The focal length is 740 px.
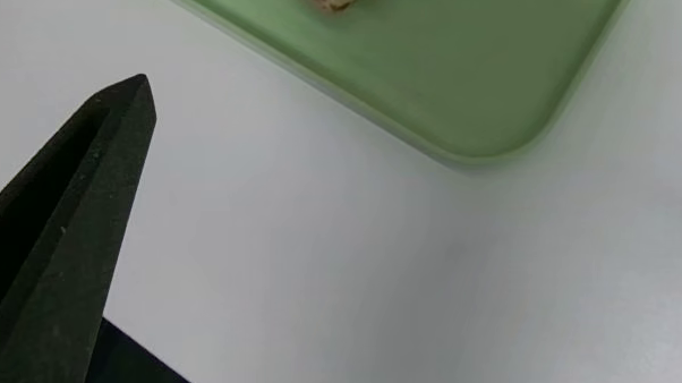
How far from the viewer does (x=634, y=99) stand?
28.7 centimetres

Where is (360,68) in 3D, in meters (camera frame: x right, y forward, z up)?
(0.009, 0.314, 0.053)

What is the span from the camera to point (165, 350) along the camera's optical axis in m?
0.337

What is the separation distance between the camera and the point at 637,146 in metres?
0.286

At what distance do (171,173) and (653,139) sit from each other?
0.680ft

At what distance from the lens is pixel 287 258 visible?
1.061 ft

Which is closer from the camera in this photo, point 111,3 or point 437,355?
point 437,355

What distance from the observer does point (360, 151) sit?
0.315 metres

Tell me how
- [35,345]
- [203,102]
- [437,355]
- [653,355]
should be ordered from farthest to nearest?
[203,102]
[437,355]
[653,355]
[35,345]

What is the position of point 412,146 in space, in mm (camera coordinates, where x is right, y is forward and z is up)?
(30, 308, 19)

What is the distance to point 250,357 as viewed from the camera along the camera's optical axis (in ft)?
1.072

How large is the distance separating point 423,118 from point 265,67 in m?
0.075

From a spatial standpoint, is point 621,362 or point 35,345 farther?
point 621,362

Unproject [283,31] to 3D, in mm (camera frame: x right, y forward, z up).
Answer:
(-25, 323, 71)

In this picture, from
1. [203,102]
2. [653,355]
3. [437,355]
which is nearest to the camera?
[653,355]

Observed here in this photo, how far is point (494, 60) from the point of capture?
0.981 ft

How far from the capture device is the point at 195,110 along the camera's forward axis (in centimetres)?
33.5

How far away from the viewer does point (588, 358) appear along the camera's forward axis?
0.290 meters

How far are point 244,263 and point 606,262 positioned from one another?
152 millimetres

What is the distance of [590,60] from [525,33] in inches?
1.14

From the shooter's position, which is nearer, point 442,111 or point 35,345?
point 35,345
